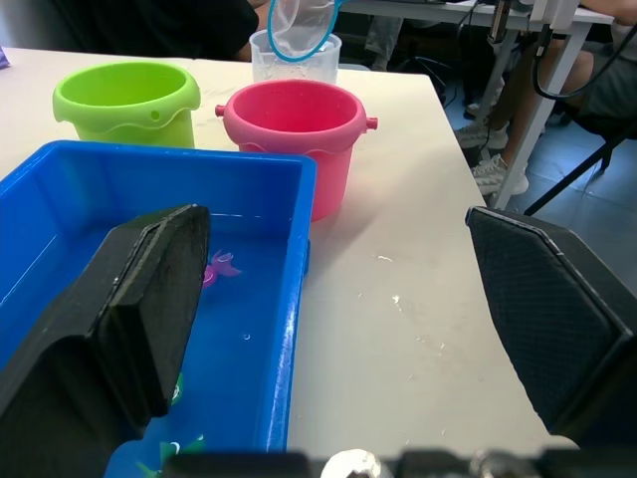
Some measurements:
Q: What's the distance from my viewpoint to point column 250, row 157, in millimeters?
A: 265 millimeters, roughly.
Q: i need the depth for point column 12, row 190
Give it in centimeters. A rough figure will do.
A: The camera is 23 centimeters from point column 12, row 190.
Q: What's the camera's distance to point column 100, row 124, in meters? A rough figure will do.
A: It's about 0.29 meters away.
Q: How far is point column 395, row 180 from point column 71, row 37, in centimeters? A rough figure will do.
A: Approximately 83 centimeters.
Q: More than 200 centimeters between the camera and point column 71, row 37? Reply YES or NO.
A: NO
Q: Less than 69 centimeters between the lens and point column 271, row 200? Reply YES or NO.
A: YES
